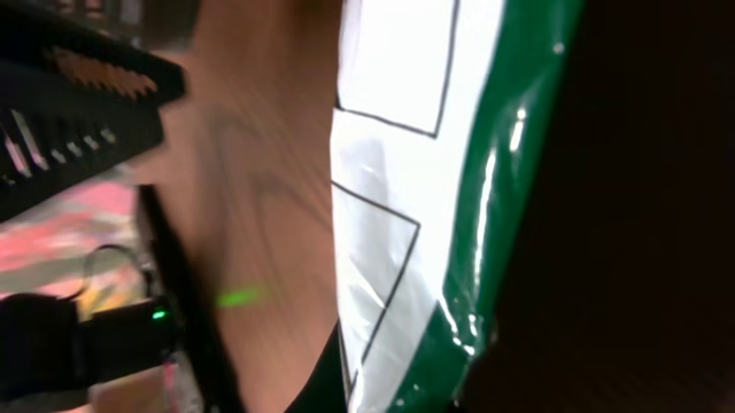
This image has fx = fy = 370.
1. Please report the distance between the lens and pixel <199, 274>. Answer in a sentence.
Pixel <199, 274> sits about 372 mm away.
2. Give me the range from the camera to pixel <269, 369>. Answer in a sentence.
The camera is 270 mm from pixel <269, 369>.
3. Quick one: depth of pixel <222, 80>? Tell me briefly.
Maybe 300 mm.
4. From where the camera sits, does pixel <247, 157> lie nearer than pixel <131, 59>? (Y/N)
N
